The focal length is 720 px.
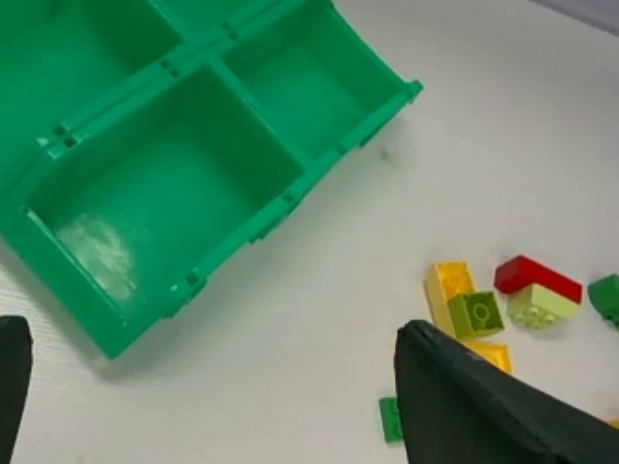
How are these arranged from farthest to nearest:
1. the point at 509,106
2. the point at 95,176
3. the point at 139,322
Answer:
the point at 509,106 > the point at 95,176 > the point at 139,322

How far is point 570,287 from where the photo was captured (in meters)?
0.616

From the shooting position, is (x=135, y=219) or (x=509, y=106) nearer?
(x=135, y=219)

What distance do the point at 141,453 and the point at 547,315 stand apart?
1.128ft

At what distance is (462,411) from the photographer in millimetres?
105

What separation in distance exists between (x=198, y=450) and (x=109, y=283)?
0.125m

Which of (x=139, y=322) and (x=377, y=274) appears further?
(x=377, y=274)

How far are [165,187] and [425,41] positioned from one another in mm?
324

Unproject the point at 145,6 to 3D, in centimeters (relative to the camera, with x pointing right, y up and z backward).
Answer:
(-11.3, 15.5, -49.0)

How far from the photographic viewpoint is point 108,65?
0.541m

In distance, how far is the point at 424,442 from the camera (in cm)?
12.7

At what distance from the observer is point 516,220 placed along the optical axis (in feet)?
2.187

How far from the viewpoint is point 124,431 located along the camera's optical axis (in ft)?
1.478

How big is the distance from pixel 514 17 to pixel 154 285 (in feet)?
1.662

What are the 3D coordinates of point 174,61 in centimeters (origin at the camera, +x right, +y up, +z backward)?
(-8.9, 11.2, -47.3)

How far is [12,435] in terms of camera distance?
0.132 metres

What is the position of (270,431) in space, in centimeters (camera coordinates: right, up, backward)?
(-2.7, -13.7, -49.2)

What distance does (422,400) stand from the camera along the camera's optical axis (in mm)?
128

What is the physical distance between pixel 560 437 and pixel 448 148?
595 mm

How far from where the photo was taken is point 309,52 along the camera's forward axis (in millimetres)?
637

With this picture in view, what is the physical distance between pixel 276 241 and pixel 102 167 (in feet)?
0.472

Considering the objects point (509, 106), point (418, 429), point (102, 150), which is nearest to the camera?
point (418, 429)

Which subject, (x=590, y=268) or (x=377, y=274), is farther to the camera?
(x=590, y=268)
